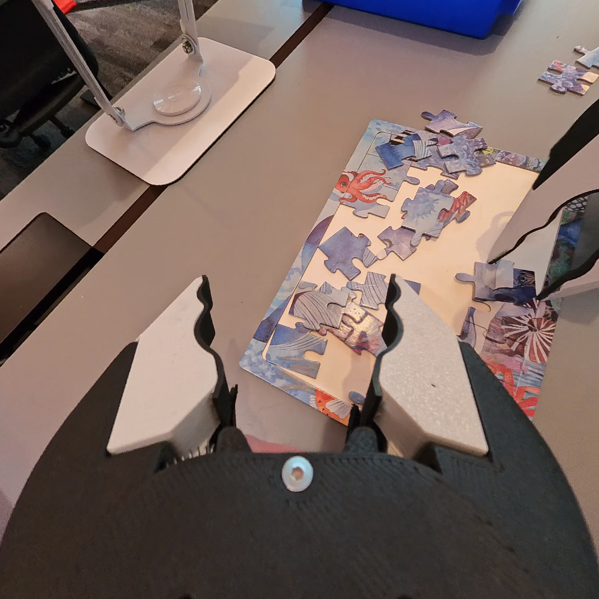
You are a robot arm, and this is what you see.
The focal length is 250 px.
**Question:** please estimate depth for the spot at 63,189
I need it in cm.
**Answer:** ~30.3 cm.

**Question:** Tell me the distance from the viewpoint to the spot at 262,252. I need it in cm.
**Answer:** ~24.8 cm.

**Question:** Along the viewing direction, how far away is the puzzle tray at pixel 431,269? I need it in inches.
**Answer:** ~8.9 in.

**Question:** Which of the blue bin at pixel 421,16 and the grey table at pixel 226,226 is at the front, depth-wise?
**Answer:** The grey table.

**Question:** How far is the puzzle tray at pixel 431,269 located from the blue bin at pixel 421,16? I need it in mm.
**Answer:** ~338 mm.

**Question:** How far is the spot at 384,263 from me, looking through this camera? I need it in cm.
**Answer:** ~23.2 cm.

